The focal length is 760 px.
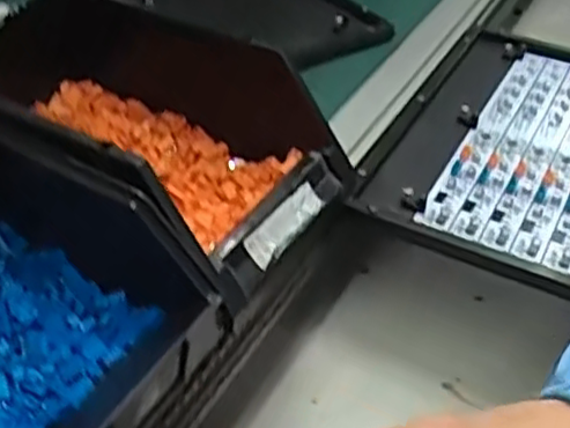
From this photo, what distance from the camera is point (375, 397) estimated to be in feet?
1.791

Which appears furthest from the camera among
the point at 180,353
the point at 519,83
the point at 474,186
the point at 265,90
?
the point at 519,83

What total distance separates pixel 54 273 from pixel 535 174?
1.193 feet

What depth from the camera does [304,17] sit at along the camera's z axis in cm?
76.3

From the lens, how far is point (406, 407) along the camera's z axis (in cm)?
54.7

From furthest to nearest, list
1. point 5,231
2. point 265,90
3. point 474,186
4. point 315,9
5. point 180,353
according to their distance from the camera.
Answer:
point 315,9
point 474,186
point 265,90
point 5,231
point 180,353

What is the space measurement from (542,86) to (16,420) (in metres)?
0.519

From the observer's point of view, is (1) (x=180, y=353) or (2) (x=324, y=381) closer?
(1) (x=180, y=353)

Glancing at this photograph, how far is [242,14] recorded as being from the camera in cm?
79.5

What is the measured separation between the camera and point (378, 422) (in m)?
0.542

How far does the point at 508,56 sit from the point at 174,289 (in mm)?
442

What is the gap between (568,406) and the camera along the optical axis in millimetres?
320

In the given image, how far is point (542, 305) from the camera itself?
591 mm

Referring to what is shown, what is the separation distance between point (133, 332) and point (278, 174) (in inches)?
6.00

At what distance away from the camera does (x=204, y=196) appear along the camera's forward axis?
0.512 metres

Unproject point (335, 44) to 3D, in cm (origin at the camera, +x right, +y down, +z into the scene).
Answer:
(5.1, -16.9, 75.6)

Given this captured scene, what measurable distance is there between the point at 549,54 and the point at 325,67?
0.219 metres

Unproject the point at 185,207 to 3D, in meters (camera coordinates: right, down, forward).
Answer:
(-0.066, -0.004, 0.502)

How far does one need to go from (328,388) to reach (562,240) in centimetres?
19.5

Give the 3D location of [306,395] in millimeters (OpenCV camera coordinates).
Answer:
(16, 134, 561)

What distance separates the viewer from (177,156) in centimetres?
53.3

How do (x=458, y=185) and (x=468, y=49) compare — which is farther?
(x=468, y=49)

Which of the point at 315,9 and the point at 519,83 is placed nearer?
the point at 519,83
